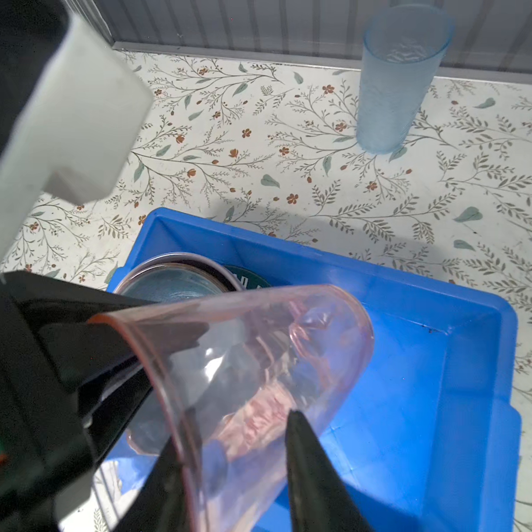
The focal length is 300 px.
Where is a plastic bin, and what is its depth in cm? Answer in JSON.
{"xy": [480, 300], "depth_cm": 24.4}
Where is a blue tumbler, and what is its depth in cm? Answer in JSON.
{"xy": [396, 78], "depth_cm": 30.7}
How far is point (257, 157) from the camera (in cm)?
46.5
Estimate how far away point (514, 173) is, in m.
0.37
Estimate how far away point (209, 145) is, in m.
0.49
